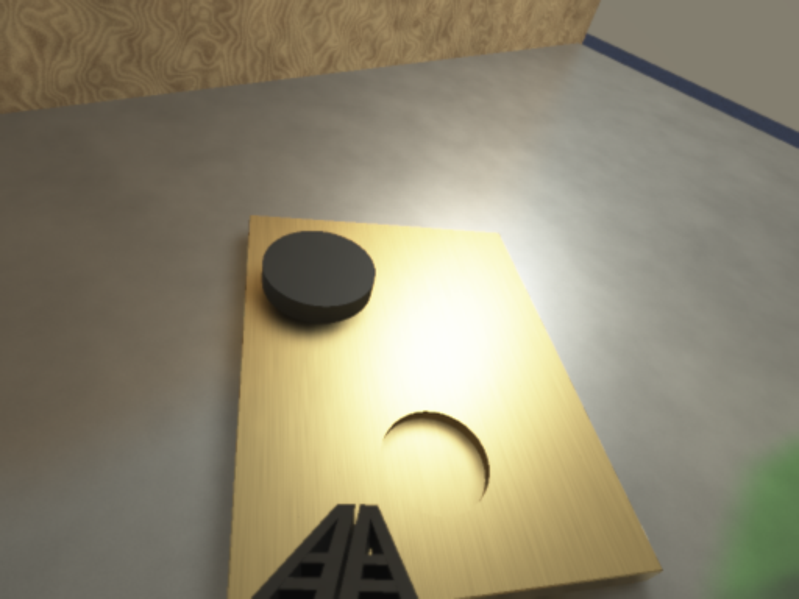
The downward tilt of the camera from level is 43 degrees.
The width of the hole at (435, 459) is 1.7 inches.
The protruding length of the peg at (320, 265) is 0.5 inches.
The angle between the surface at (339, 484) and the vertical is 90 degrees.
